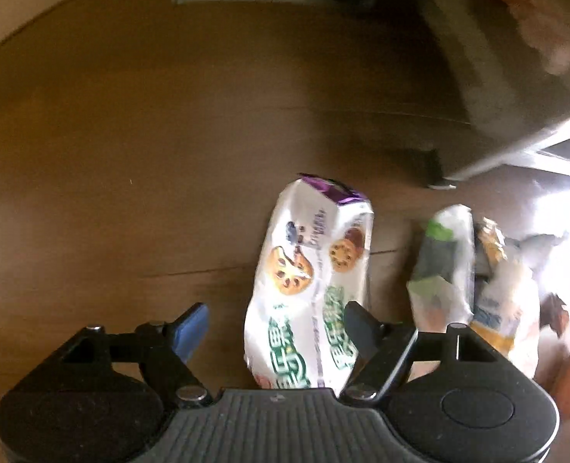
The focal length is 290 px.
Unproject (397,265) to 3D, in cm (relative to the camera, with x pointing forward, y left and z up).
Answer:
(23.1, -9.5, -2.8)

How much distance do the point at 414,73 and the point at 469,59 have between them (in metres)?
0.083

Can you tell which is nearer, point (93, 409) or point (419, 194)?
point (93, 409)

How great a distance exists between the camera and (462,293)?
0.184 metres

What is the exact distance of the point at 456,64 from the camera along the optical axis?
21.1 cm

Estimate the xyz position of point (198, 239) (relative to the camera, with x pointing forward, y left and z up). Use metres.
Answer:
(0.207, 0.064, -0.006)

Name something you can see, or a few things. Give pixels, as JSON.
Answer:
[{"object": "cookie packet", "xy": [310, 286]}]

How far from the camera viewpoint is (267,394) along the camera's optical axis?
5.8 centimetres

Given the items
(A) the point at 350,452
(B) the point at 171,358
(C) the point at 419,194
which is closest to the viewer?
(A) the point at 350,452

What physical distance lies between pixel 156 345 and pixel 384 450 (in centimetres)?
7.1

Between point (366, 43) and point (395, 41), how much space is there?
0.153ft

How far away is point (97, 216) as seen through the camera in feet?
0.642

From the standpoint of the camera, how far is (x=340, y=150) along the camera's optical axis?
23.4 cm

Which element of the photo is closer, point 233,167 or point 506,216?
point 233,167

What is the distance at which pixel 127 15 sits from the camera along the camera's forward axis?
218 millimetres

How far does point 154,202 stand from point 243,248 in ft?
0.254

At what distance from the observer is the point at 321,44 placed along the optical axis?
0.251 m

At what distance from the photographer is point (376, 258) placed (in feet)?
0.751
